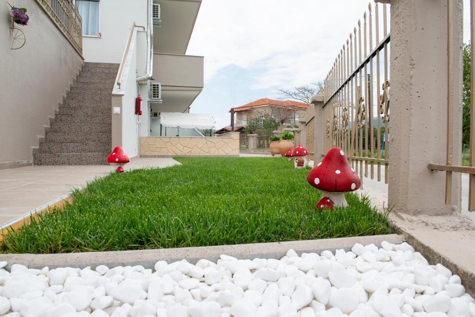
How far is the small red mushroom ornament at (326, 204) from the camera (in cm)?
233.0
